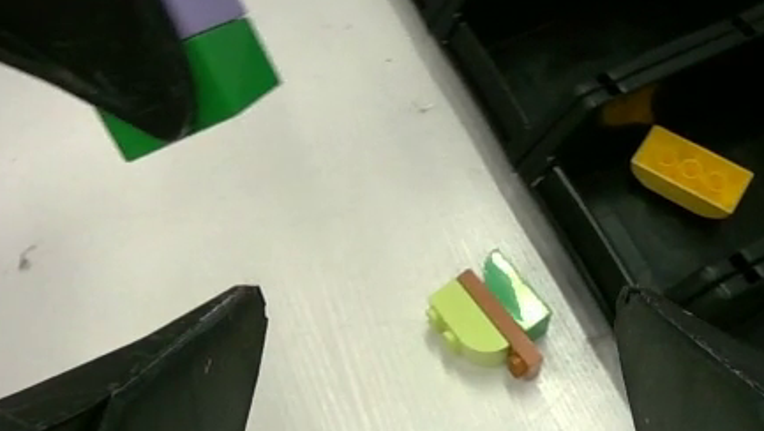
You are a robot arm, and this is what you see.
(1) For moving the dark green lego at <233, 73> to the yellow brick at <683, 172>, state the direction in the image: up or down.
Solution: down
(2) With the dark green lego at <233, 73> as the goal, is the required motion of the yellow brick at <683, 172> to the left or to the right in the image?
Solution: left
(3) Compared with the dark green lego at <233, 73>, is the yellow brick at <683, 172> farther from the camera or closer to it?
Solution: farther
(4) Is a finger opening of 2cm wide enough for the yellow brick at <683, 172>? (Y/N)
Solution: N
